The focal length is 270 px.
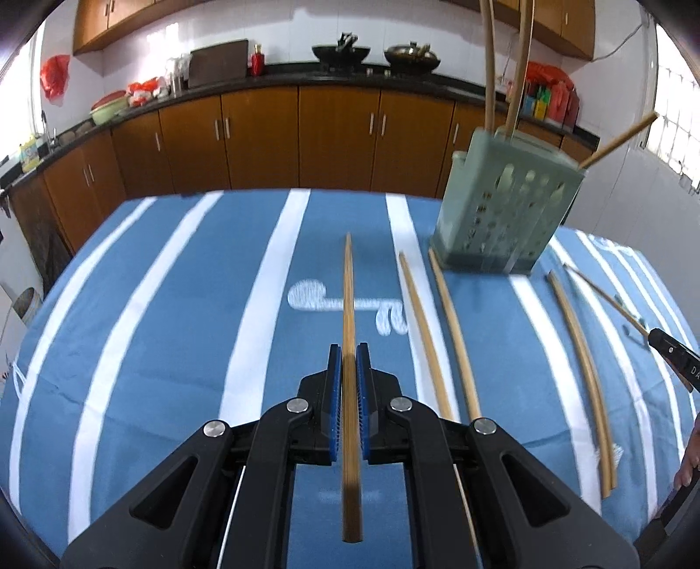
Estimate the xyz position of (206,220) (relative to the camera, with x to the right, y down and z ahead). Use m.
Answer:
(-0.178, -0.079, 0.298)

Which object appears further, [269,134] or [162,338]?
[269,134]

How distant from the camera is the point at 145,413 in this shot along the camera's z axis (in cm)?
13.4

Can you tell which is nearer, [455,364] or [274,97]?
[455,364]

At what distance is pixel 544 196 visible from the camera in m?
0.193

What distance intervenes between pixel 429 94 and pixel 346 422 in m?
1.380

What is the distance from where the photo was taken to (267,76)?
107.3 centimetres

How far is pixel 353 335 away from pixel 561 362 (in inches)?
8.12

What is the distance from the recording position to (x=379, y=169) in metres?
1.306

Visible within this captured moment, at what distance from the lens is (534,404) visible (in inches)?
6.26

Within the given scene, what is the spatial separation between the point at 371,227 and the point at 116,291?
296 millimetres

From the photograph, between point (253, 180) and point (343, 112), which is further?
point (253, 180)

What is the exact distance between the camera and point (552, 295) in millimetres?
248

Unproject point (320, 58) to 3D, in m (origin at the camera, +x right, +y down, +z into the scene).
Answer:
(-0.150, -1.188, 1.048)

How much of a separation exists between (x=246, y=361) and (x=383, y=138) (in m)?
1.288

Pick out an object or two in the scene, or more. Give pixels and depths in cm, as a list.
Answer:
- green holder (503, 219): 21.6 cm
- striped blue cloth (175, 328): 18.8 cm

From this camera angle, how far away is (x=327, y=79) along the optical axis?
0.957 meters

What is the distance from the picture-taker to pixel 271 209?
319 millimetres
